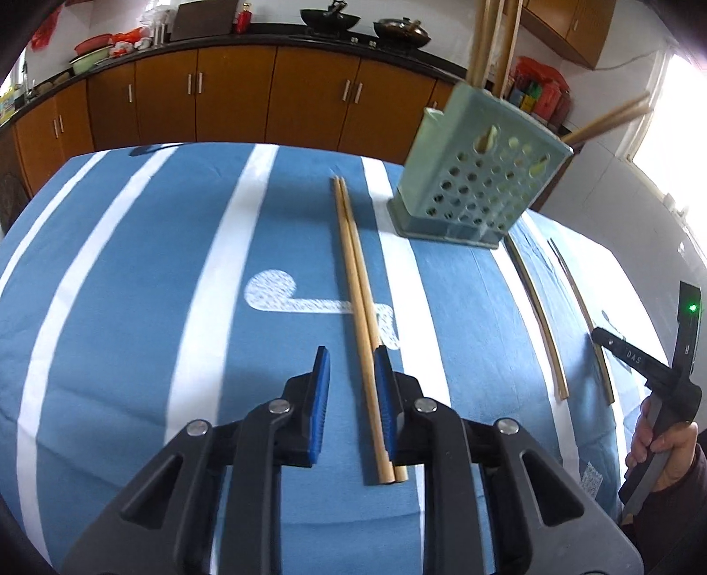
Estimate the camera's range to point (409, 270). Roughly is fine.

Looks like 21 centimeters.

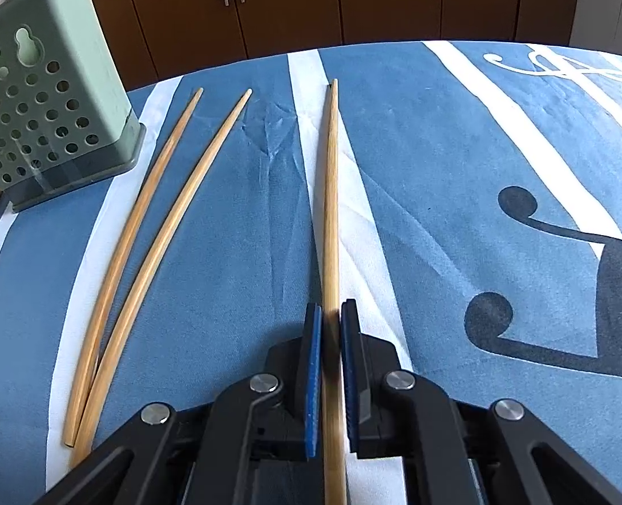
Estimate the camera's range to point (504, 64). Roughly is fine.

Looks like 25 centimeters.

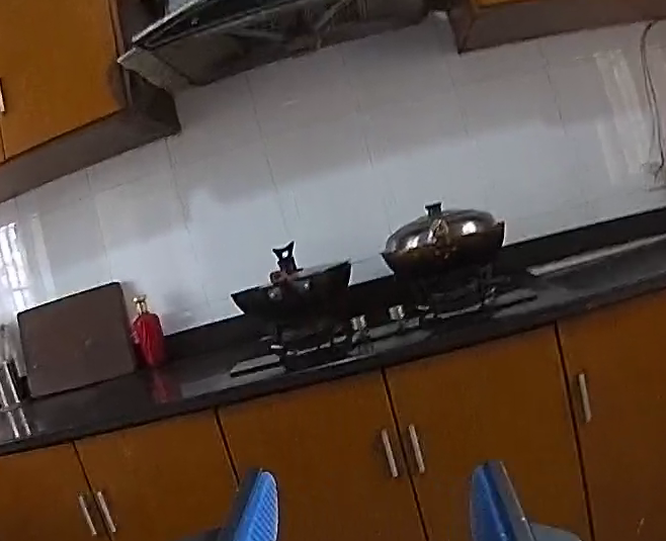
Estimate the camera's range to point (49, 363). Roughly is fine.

Looks like 186 centimeters.

